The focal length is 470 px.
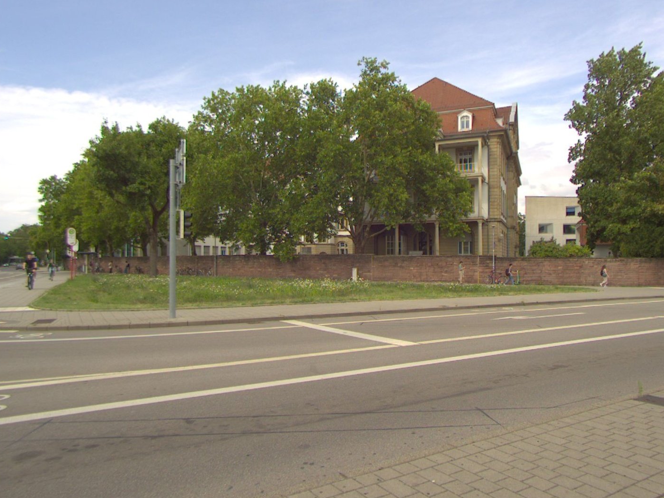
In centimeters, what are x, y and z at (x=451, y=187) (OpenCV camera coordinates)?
(1098, -548, 4285)

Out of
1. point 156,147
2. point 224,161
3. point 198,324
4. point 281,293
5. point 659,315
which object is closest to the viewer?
point 198,324

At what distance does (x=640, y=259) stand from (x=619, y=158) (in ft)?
37.4

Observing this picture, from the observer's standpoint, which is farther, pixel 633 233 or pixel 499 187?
pixel 499 187

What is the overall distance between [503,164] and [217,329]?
5558cm

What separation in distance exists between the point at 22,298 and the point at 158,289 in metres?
4.86

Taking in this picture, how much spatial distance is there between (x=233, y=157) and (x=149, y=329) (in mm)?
32919

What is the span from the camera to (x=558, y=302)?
20.0 meters

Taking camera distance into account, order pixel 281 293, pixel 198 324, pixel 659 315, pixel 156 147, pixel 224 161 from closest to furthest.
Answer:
1. pixel 198 324
2. pixel 659 315
3. pixel 281 293
4. pixel 156 147
5. pixel 224 161

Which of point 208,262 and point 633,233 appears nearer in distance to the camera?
point 633,233

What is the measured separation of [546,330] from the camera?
1111 centimetres

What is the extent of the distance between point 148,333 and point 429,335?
6493mm

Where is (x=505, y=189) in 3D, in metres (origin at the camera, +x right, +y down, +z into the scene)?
(22.61, -7.47, 60.39)

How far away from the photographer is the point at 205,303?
54.3 ft

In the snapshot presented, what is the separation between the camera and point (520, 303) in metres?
19.9

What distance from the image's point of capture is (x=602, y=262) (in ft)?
124

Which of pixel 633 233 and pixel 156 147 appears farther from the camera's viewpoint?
pixel 633 233

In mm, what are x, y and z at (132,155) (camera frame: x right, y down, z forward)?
(-12125, -5429, 28633)

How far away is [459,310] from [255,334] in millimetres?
8678

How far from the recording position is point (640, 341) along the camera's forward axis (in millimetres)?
9231

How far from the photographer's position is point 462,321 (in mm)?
13039

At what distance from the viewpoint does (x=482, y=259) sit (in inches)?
1515

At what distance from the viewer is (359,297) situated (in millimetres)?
19950
